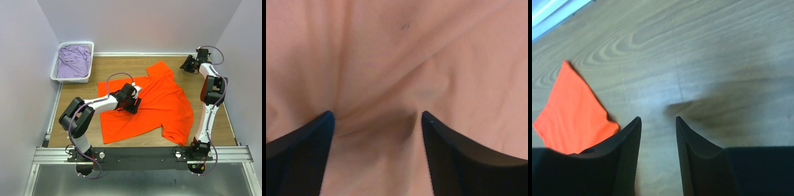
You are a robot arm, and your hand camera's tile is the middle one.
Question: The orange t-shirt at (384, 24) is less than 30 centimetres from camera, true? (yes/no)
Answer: yes

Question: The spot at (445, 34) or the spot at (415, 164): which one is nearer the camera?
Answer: spot at (445, 34)

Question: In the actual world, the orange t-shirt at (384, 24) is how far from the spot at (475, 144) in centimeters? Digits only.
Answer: 9.2

